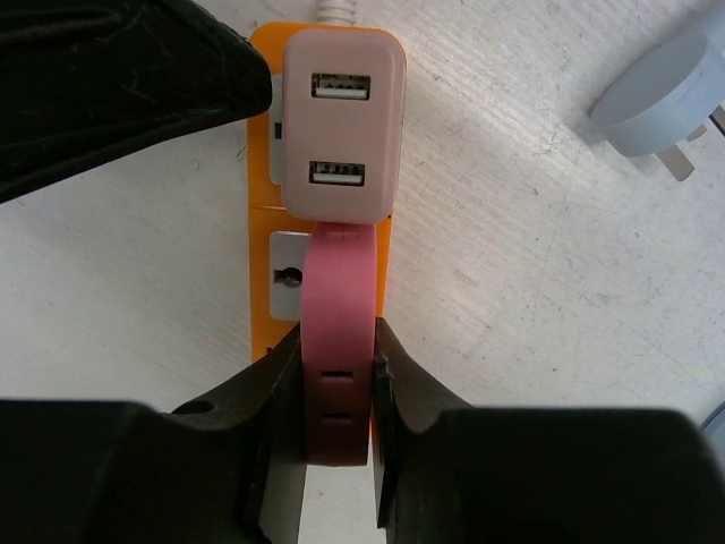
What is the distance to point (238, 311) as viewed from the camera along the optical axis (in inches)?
7.81

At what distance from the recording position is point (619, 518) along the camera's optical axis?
2.9cm

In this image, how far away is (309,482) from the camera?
0.233 m

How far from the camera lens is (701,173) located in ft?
0.547

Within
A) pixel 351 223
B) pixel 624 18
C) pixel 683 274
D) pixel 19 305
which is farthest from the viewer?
pixel 19 305

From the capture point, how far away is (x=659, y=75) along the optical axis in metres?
0.135

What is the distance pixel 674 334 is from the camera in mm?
192

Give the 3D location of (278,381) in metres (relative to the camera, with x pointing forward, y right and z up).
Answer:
(0.090, -0.017, -0.021)

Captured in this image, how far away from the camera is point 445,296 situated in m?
0.191

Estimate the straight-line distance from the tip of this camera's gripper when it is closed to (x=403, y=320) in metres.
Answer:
0.052

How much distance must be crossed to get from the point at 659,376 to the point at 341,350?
0.173 metres

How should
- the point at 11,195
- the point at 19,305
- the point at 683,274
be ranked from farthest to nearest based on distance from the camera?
the point at 19,305, the point at 683,274, the point at 11,195

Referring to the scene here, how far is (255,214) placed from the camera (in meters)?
0.150

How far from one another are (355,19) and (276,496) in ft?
0.493

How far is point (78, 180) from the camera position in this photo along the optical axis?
0.592 ft

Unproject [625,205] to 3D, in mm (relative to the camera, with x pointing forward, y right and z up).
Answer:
(172, 103, 29)

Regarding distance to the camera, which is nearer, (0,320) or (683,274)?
(683,274)

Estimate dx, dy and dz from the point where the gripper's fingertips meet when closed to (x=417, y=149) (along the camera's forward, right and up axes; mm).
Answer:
(19, 27, 66)

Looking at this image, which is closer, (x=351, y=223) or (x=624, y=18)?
(x=351, y=223)

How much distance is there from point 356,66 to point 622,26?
4.60 inches

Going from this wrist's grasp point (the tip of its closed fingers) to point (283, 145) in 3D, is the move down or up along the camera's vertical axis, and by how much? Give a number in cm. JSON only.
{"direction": "up", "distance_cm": 4.6}

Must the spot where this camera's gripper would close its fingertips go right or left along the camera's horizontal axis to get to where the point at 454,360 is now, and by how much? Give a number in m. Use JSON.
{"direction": "right", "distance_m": 0.048}

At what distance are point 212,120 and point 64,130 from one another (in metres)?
0.030

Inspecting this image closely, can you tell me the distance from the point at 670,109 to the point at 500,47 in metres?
0.059

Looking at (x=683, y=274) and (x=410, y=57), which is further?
(x=683, y=274)

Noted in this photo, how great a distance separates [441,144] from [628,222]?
8.1 centimetres

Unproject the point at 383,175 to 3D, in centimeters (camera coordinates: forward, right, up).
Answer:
(9.6, 0.4, 2.2)
